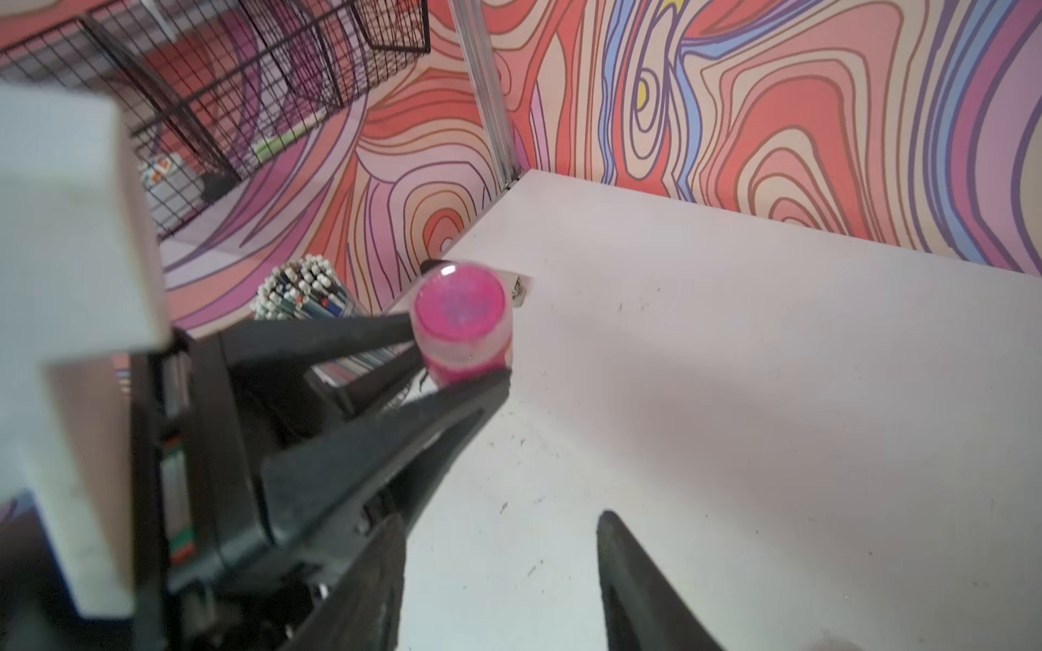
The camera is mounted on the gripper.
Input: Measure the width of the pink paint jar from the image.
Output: Width-wise, the pink paint jar comes in at 33 mm.
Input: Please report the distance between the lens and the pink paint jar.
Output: From where the picture was taken, the pink paint jar is about 116 mm away.
